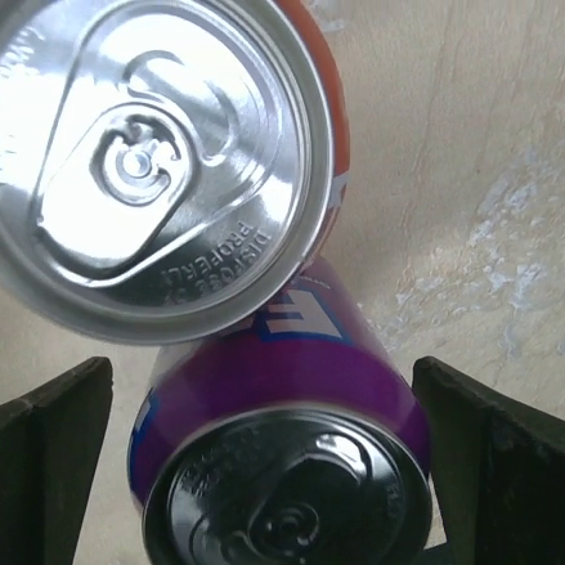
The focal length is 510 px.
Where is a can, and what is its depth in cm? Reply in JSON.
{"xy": [279, 453], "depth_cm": 8.7}
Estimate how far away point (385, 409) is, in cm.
9.0
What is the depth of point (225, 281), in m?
0.08
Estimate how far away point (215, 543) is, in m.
0.09
